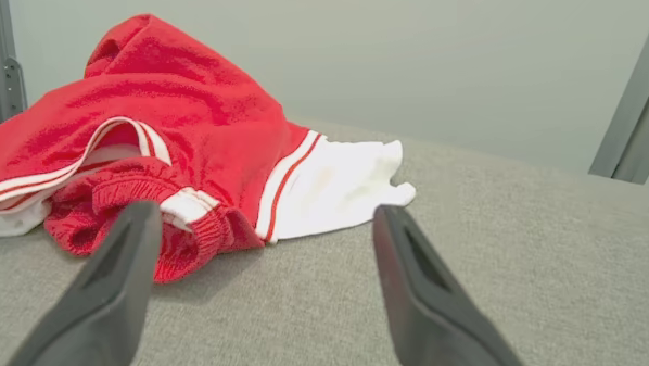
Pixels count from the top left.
Which lies at a shorter distance from the camera: the point at (x=231, y=164) or the point at (x=3, y=108)?
Weighing the point at (x=231, y=164) against the point at (x=3, y=108) for camera distance, the nearer is the point at (x=231, y=164).
Which lies at a shorter distance from the camera: the point at (x=249, y=265) or the point at (x=565, y=137)?
Weighing the point at (x=249, y=265) against the point at (x=565, y=137) for camera distance, the nearer is the point at (x=249, y=265).
Which lies at a shorter distance from the camera: the point at (x=39, y=253) or the point at (x=567, y=149)?
Weighing the point at (x=39, y=253) against the point at (x=567, y=149) for camera distance, the nearer is the point at (x=39, y=253).
